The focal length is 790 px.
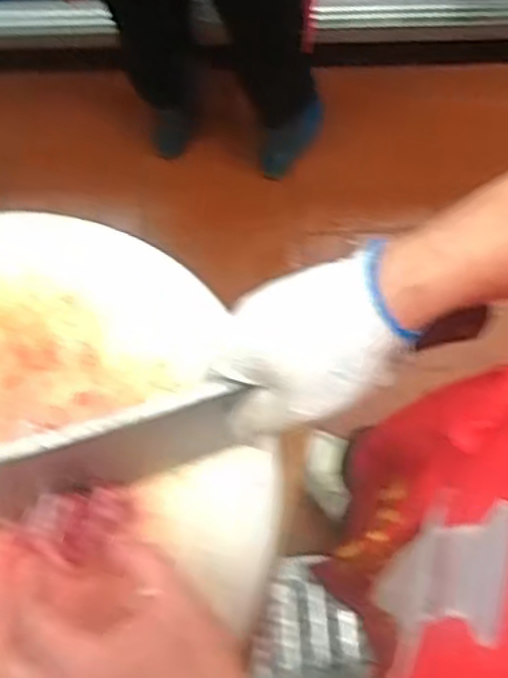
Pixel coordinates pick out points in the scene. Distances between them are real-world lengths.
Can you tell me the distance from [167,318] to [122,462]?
12.7 cm

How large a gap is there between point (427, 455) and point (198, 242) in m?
0.989

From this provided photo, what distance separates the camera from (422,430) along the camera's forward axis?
2.261ft

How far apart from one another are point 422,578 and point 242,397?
13.7cm

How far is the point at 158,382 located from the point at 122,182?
1.032 meters

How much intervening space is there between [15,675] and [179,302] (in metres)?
0.268

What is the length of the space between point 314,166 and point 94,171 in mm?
444

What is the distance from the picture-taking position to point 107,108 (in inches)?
67.61

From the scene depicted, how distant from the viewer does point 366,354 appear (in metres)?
0.434

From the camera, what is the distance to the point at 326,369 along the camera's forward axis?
44.0cm

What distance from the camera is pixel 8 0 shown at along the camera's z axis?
1.545 m

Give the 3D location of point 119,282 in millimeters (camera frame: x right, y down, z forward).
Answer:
(-106, -47, 623)

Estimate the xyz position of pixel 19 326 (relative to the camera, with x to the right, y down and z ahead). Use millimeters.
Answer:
(-181, -13, 618)

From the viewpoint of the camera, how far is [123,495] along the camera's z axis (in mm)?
552

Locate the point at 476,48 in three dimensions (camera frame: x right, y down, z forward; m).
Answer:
(0.477, -0.622, 1.616)

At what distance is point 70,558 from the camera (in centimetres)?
50.5

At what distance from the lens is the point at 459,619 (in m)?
0.386

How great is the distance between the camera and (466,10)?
5.090 ft
